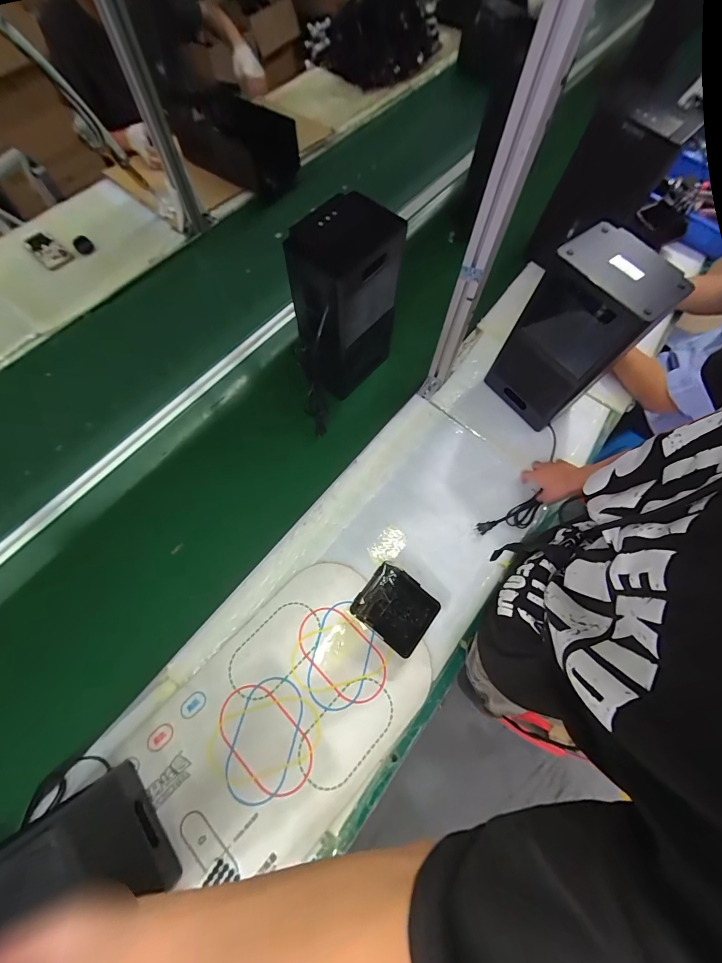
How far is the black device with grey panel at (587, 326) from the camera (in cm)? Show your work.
Edge pixels: (497, 395), (648, 246)
Actual size ≈ 43.6 cm
Size in the image = √((648 − 497)² + (395 − 246)²) = 212 px
Focal length ≈ 370 px
Distance from the camera = focal length × actual size ÷ size in the image = 370 × 43.6 ÷ 212 = 76.1 cm
